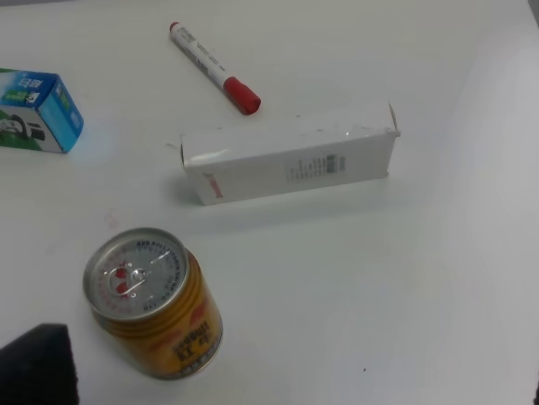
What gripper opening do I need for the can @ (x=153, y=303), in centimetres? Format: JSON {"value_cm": 6.2}
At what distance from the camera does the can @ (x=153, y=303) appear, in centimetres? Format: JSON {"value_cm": 31.0}
